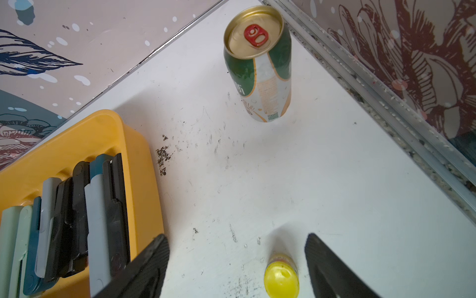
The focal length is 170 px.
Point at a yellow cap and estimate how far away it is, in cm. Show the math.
Pixel: (280, 278)
Opposite edges: (264, 279), (298, 279)
Apparent size = 298 - 264 = 34 px
Actual size ≈ 3.2 cm
Depth = focal length * actual size / apparent size = 170 * 3.2 / 34 = 16.0 cm
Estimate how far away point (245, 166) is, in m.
0.24
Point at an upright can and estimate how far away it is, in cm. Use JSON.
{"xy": [257, 64], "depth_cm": 14.4}
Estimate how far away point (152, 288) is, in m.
0.08
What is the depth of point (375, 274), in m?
0.17
